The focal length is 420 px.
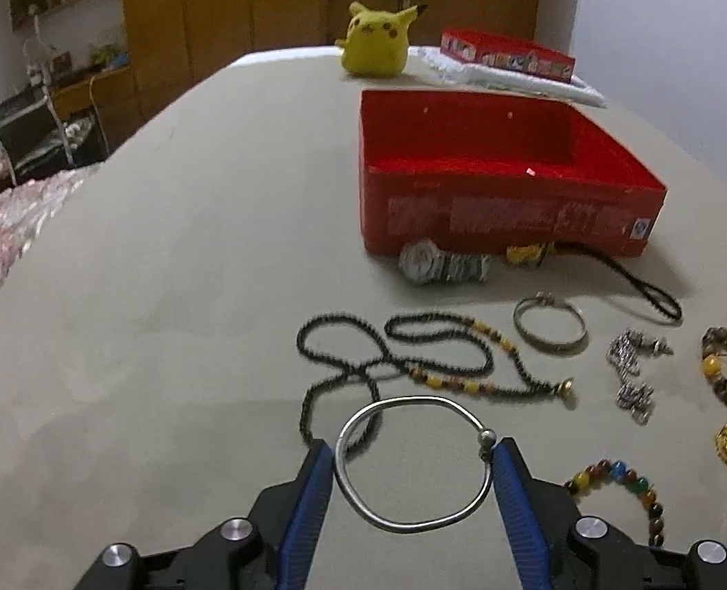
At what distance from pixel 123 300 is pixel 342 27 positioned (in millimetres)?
2358

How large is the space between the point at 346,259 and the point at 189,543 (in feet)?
0.701

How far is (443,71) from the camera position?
2.526ft

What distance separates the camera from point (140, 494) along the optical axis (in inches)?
6.80

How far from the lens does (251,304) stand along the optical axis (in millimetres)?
272

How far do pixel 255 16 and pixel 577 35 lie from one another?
66.68 inches

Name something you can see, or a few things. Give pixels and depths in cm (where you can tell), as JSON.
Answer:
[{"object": "thin silver wire bangle", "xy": [386, 518]}, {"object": "yellow plush toy", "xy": [379, 42], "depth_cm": 68.4}, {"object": "black bead necklace", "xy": [413, 364]}, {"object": "flat red packet", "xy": [506, 55], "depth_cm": 72.6}, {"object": "open red box", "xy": [509, 217], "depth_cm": 28.7}, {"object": "small yellow charm", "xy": [526, 254], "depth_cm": 29.2}]

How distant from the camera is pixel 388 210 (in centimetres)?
28.5

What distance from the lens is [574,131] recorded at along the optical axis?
16.72 inches

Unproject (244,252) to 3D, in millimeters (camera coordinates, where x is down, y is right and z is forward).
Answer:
(-34, -92, 317)

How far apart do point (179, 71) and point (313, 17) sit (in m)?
0.781

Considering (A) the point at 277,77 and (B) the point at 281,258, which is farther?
(A) the point at 277,77

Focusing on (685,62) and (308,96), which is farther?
(685,62)

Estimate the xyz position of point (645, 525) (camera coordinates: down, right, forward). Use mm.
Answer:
(109, 134, 145)

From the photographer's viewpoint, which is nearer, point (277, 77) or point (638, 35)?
point (277, 77)

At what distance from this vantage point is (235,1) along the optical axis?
1.716 m

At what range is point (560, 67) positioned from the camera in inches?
29.46

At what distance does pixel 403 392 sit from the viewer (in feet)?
0.707
